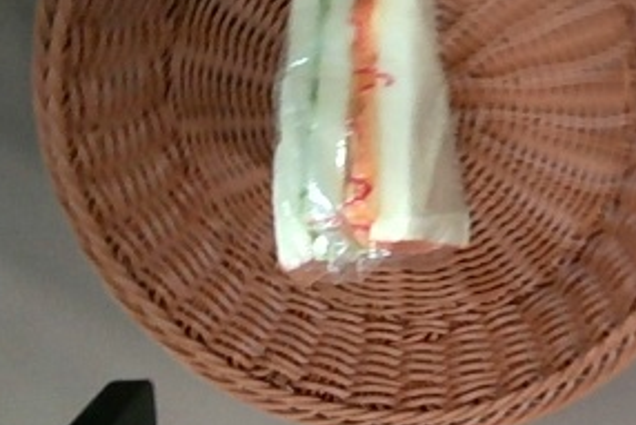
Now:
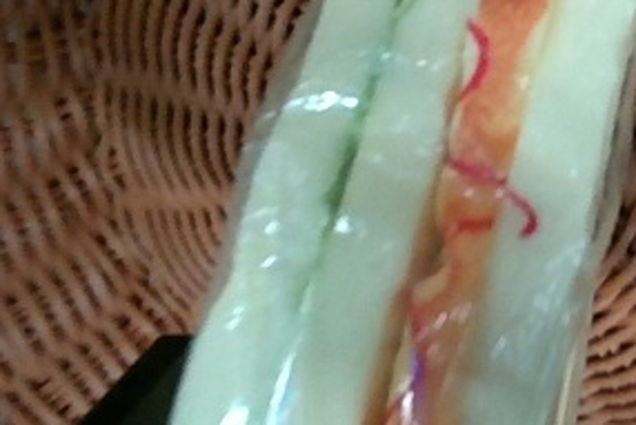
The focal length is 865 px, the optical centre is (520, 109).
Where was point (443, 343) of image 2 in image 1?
[366, 126]
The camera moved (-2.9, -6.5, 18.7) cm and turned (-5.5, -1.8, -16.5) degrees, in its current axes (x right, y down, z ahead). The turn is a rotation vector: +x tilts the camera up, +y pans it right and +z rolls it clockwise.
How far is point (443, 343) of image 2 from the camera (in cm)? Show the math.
Match in image 1: (366, 126)
Lens distortion: small
Corrected for the turn = (366, 126) rotated by (5.5, 1.8, 16.5) degrees = (406, 3)
Shift in y = 3 - 343 = -340 px
Pixels from centre = 3 - 109 = -106 px
Depth = (focal length · move down - pixels from centre · move ahead) / shift = (865 · (-6.5) - (-106) · 18.7) / (-340) = (-5622.5 - (-1982.2)) / (-340) = -3640.3 / (-340) = 10.7 cm
